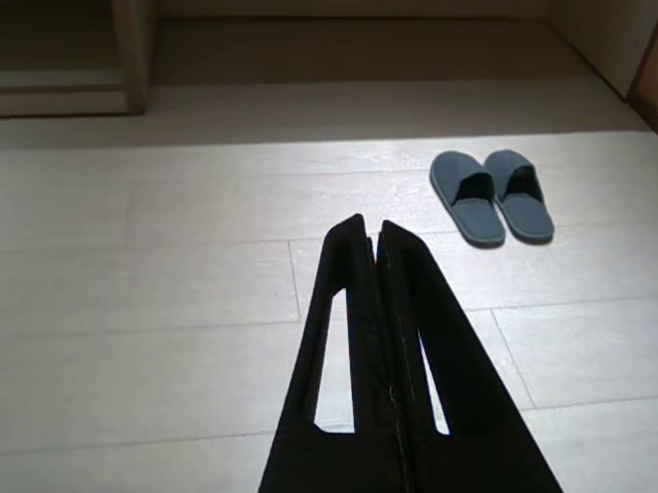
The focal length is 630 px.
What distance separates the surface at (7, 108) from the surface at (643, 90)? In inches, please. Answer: 57.9 inches
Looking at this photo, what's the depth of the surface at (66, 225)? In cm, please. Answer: 112.5 centimetres
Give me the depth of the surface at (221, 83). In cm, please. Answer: 154.1 centimetres
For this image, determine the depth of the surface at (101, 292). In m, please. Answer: 1.006 metres
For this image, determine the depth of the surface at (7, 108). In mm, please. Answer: 1360 millimetres
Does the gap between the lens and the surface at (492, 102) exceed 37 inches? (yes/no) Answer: yes
